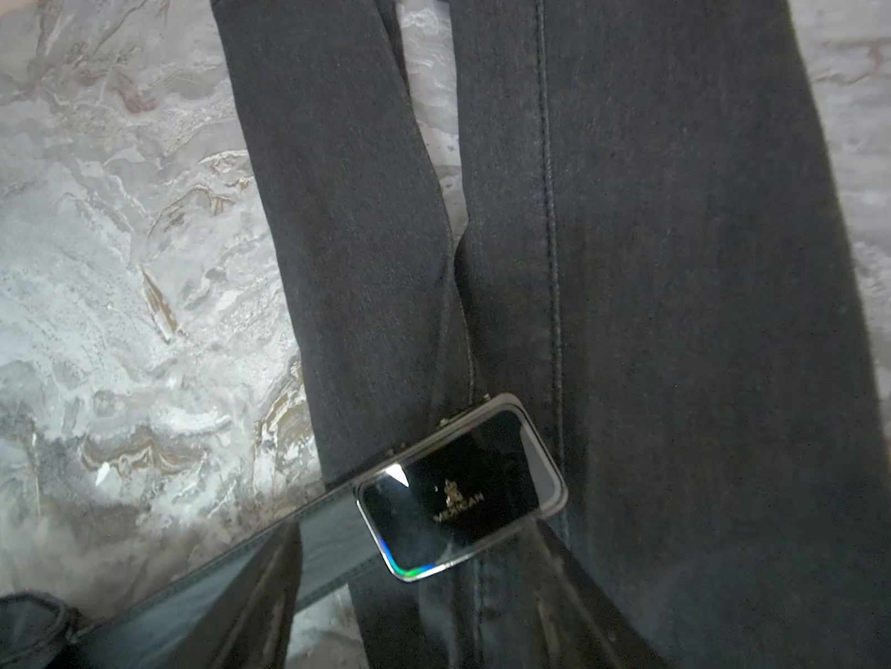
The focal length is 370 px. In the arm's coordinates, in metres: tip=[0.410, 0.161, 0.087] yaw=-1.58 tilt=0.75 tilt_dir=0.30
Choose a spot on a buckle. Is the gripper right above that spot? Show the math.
Buckle: at (455, 495)
Spot straight below the gripper: (447, 510)
Error right in the image ≈ 0.003 m
Error up in the image ≈ 0.005 m
Image right, in the arm's axes = (cos(yaw), sin(yaw)) = (cos(-1.58), sin(-1.58)) = (-0.009, -1.000)
Image up, in the arm's axes = (-sin(yaw), cos(yaw)) = (1.000, -0.009)
Move = error right × image right + error up × image up = 0.003 × (-0.009, -1.000) + 0.005 × (1.000, -0.009) = (0.005, -0.003) m
Goal = tip + move = (0.410, 0.161) + (0.005, -0.003) = (0.415, 0.158) m
Distance to move = √(0.005² + (-0.003)²) = 0.006 m
Lined up (within 0.02 m)? 0.006 < 0.02, so yes
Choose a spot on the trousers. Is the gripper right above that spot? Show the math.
Trousers: at (641, 294)
Spot straight below the gripper: (447, 510)
Error right in the image ≈ 0.073 m
Error up in the image ≈ 0.074 m
Image right, in the arm's axes = (cos(yaw), sin(yaw)) = (cos(-1.58), sin(-1.58)) = (-0.009, -1.000)
Image up, in the arm's axes = (-sin(yaw), cos(yaw)) = (1.000, -0.009)
Move = error right × image right + error up × image up = 0.073 × (-0.009, -1.000) + 0.074 × (1.000, -0.009) = (0.073, -0.074) m
Goal = tip + move = (0.410, 0.161) + (0.073, -0.074) = (0.483, 0.087) m
Distance to move = √(0.073² + (-0.074)²) = 0.104 m
Lined up (within 0.02 m)? 0.104 ≥ 0.02, so no
